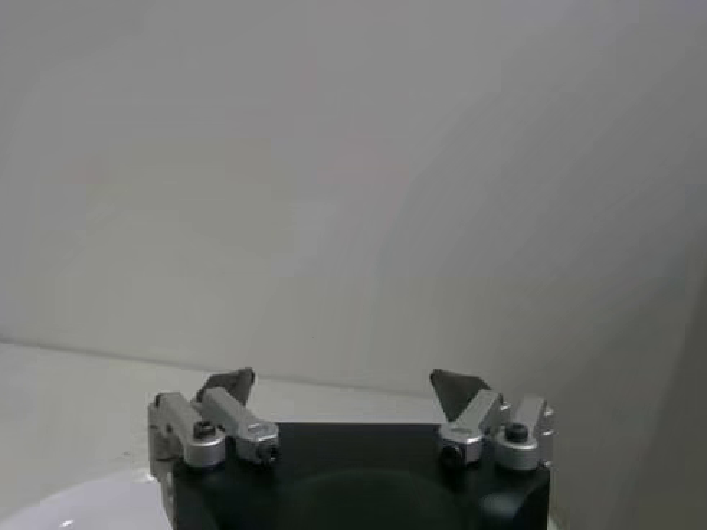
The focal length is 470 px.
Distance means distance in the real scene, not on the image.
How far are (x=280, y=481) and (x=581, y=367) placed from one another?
0.561 m

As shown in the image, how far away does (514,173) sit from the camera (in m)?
0.553

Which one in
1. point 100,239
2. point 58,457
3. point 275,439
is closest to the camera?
point 275,439

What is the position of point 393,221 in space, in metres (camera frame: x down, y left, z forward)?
(-0.052, -0.047, 0.565)

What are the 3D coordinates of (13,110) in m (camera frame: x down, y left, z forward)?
(-0.191, 0.419, 0.550)

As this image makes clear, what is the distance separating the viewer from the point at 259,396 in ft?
1.798

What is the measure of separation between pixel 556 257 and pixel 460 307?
12.6 centimetres

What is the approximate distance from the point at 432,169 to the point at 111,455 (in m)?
0.442

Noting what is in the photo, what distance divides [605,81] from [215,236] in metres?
0.478

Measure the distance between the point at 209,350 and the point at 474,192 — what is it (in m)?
0.382

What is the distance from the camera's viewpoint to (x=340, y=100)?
1.766ft

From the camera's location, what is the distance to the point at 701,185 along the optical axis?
557 mm

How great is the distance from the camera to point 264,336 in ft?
1.949

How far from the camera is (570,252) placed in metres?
0.572

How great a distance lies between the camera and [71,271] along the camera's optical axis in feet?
1.907

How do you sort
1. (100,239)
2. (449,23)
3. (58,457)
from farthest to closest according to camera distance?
(100,239) > (449,23) > (58,457)

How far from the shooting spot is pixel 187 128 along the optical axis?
54.9cm

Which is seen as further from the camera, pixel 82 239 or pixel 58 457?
pixel 82 239

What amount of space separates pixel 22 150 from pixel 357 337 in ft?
1.575

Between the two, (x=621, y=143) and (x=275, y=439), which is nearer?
(x=275, y=439)

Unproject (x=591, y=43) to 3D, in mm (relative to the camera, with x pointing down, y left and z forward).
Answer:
(-239, -256, 526)

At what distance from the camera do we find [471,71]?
20.91 inches

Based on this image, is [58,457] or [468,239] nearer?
[58,457]
